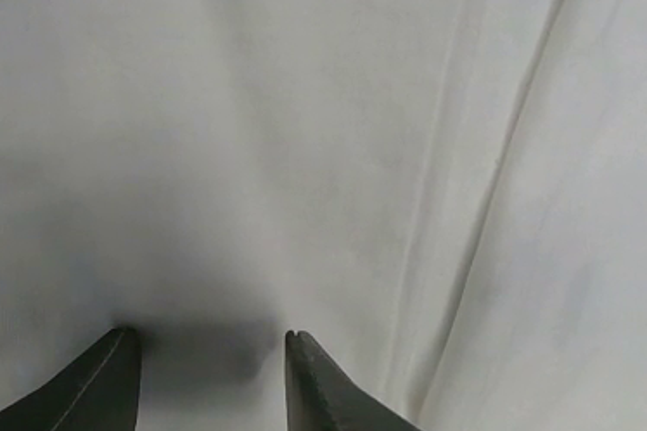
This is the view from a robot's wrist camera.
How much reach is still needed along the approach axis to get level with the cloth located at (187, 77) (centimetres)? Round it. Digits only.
3

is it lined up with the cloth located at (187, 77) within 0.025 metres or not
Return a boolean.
false

